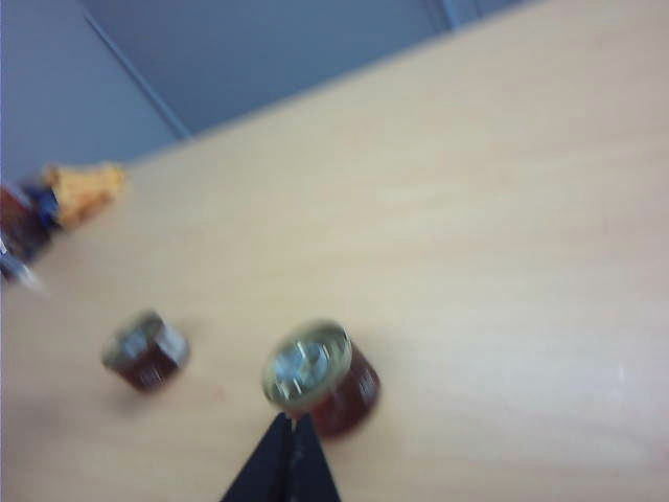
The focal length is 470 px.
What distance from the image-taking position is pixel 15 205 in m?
1.01

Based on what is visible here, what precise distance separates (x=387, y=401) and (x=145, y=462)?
18.4 centimetres

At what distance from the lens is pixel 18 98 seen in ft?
4.94

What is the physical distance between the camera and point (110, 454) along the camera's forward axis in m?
0.36

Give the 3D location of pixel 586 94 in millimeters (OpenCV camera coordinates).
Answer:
(208, -131, 404)

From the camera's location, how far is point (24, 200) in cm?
102.7

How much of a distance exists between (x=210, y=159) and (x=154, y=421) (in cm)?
60.5

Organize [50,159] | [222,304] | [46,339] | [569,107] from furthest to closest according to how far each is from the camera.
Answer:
[50,159] > [46,339] > [222,304] > [569,107]

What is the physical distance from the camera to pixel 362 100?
0.69 meters

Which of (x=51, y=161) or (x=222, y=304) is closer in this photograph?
(x=222, y=304)

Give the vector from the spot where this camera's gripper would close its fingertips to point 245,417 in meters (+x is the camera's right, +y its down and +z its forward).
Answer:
(-0.054, 0.074, 0.219)

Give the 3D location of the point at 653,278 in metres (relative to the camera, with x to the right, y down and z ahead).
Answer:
(0.158, 0.015, 0.241)

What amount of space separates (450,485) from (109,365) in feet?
0.93

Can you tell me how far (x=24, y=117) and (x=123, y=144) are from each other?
35.6 cm

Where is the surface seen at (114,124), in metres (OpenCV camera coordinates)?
(-0.853, -0.470, 1.805)

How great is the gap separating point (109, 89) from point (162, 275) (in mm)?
1545

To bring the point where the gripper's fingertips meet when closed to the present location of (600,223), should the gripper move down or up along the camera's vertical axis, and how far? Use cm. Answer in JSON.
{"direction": "up", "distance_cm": 5.3}

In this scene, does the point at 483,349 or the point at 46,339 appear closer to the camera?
the point at 483,349

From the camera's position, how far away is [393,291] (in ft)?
1.10

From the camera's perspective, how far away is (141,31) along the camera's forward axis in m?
1.80

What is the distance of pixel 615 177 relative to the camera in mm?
311

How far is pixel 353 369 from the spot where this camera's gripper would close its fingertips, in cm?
16.2

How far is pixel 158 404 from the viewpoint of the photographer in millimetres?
376

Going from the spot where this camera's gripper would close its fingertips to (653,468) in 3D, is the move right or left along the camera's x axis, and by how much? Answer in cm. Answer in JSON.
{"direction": "right", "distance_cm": 12.8}

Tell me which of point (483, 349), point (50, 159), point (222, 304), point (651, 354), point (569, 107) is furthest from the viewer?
point (50, 159)

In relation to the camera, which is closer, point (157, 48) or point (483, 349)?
point (483, 349)

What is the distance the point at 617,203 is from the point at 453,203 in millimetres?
119
